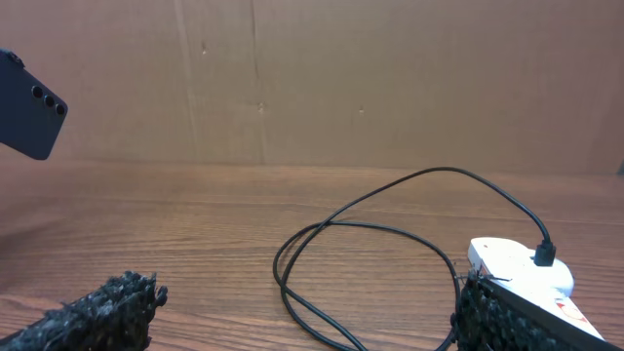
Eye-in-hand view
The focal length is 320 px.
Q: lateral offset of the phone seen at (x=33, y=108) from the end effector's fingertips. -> Left 29.1 centimeters.
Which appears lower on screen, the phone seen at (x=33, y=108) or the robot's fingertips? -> The robot's fingertips.
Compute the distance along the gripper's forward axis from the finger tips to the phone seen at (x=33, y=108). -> 25.4 centimeters.
